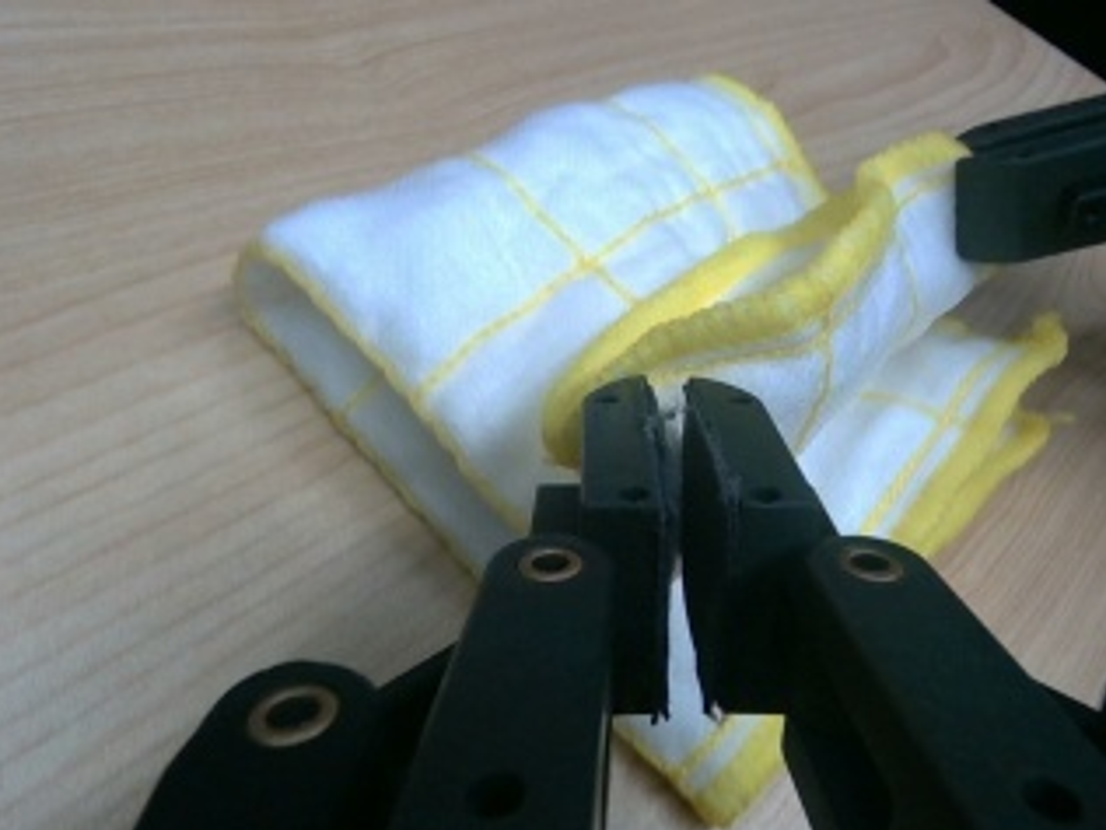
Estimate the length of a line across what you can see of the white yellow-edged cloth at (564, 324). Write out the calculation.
Actual span ≈ 13.8 cm
Opposite edges: (265, 336), (947, 310)
Span in the image = √((947 − 265)² + (336 − 310)²) = 682 px
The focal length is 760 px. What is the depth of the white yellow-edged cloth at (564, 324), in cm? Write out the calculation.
Depth = focal length × actual span ÷ span in the image = 760 × 13.8 ÷ 682 = 15.4 cm
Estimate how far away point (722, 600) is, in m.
0.075
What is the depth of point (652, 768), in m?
0.119
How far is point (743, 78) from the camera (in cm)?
26.6
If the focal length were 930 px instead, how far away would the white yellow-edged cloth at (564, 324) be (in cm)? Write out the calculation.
Depth = focal length × actual span ÷ span in the image = 930 × 13.8 ÷ 682 = 18.8 cm
